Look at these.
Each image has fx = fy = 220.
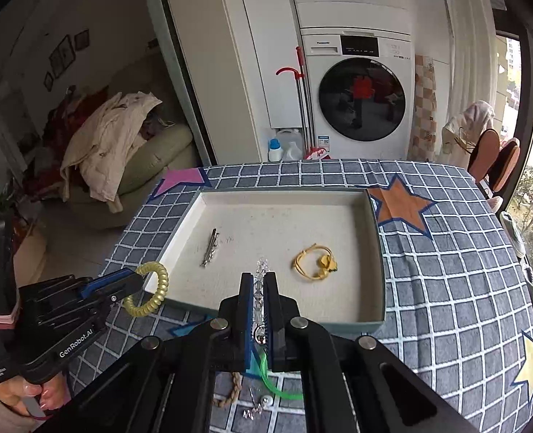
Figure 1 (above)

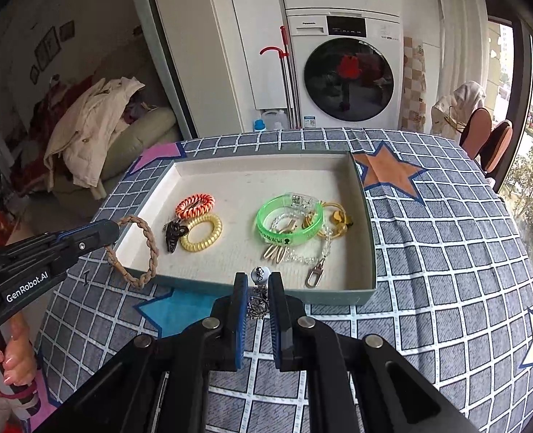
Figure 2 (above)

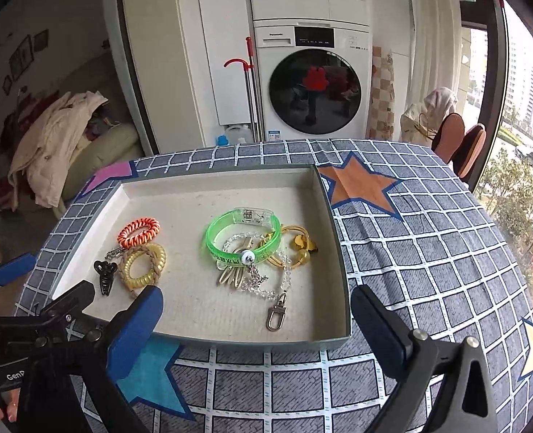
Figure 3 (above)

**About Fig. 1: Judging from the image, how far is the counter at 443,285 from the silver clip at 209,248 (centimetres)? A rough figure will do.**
Around 34 centimeters.

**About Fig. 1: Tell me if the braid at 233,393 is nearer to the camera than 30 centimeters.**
yep

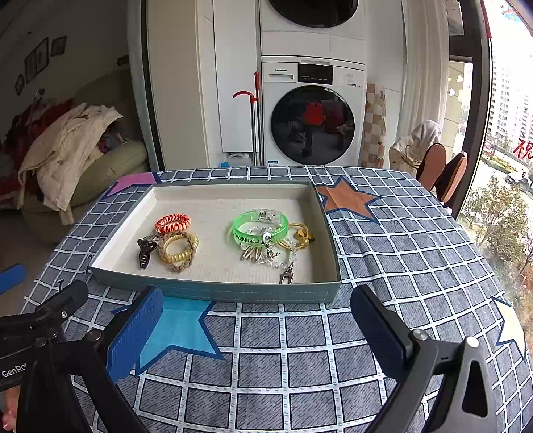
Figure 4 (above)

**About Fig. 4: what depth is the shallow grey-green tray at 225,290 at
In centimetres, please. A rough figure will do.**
Estimated at 20 centimeters.

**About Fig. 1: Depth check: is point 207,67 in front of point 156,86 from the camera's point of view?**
yep

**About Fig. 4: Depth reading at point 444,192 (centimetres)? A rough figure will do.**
Somewhere near 74 centimeters.

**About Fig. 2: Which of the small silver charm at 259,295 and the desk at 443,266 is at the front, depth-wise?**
Closer: the small silver charm

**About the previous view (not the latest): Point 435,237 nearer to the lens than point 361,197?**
yep

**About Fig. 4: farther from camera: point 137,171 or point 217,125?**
Point 217,125 is further.

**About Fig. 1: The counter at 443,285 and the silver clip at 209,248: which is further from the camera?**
The silver clip is the more distant one.

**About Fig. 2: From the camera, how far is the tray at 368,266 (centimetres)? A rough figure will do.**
The camera is 19 centimeters from the tray at 368,266.

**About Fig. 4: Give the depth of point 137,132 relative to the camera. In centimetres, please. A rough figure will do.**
Point 137,132 sits about 107 centimeters away.

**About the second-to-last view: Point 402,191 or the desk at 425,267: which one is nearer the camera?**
The desk at 425,267, I think.

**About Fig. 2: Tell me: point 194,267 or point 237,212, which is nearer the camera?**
Point 194,267 is closer to the camera.

